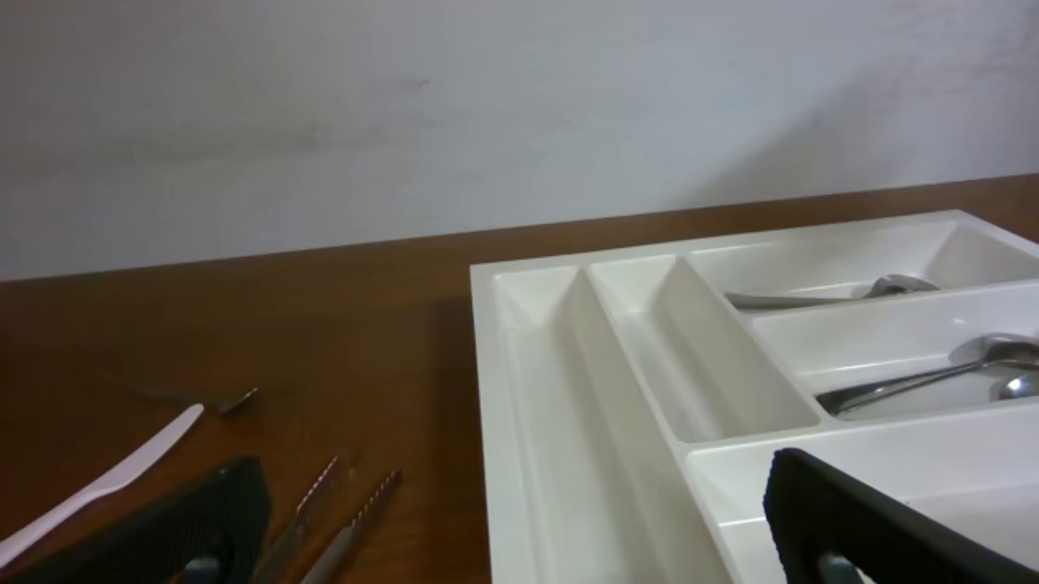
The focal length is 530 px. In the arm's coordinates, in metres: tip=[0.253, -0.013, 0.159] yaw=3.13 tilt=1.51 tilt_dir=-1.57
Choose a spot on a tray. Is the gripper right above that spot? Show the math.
Tray: pixel (582, 411)
Where the gripper would land: below the picture
Gap right in the picture ≈ 0.029 m
Gap up in the picture ≈ 0.202 m
Picture right, in the arm's axes = (cos(yaw), sin(yaw)) = (cos(3.13), sin(3.13)) = (-1.000, 0.012)
Picture up, in the arm's axes = (-sin(yaw), cos(yaw)) = (-0.012, -1.000)
Move = gap right × picture right + gap up × picture up = 0.029 × (-1.000, 0.012) + 0.202 × (-0.012, -1.000) = (-0.031, -0.202) m
New position = tip + move = (0.253, -0.013) + (-0.031, -0.202) = (0.222, -0.215) m
Length of the move = √((-0.031)² + (-0.202)²) = 0.204 m
Lined up (within 0.02 m)? 0.204 ≥ 0.02, so no
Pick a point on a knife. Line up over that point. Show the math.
Knife: pixel (344, 542)
Where the gripper would land: below the picture
Gap right in the picture ≈ -0.104 m
Gap up in the picture ≈ 0.109 m
Picture right, in the arm's axes = (cos(yaw), sin(yaw)) = (cos(3.13), sin(3.13)) = (-1.000, 0.012)
Picture up, in the arm's axes = (-sin(yaw), cos(yaw)) = (-0.012, -1.000)
Move = gap right × picture right + gap up × picture up = -0.104 × (-1.000, 0.012) + 0.109 × (-0.012, -1.000) = (0.103, -0.110) m
New position = tip + move = (0.253, -0.013) + (0.103, -0.110) = (0.356, -0.123) m
Length of the move = √(0.103² + (-0.110)²) = 0.151 m
Lined up to begin with (within 0.02 m)? 0.151 ≥ 0.02, so no
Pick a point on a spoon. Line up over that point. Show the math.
Spoon: pixel (1008, 349)
Where the gripper would land: below the picture
Gap right in the picture ≈ 0.327 m
Gap up in the picture ≈ 0.232 m
Picture right, in the arm's axes = (cos(yaw), sin(yaw)) = (cos(3.13), sin(3.13)) = (-1.000, 0.012)
Picture up, in the arm's axes = (-sin(yaw), cos(yaw)) = (-0.012, -1.000)
Move = gap right × picture right + gap up × picture up = 0.327 × (-1.000, 0.012) + 0.232 × (-0.012, -1.000) = (-0.330, -0.228) m
New position = tip + move = (0.253, -0.013) + (-0.330, -0.228) = (-0.077, -0.241) m
Length of the move = √((-0.330)² + (-0.228)²) = 0.401 m
Lined up to begin with (within 0.02 m)? 0.401 ≥ 0.02, so no
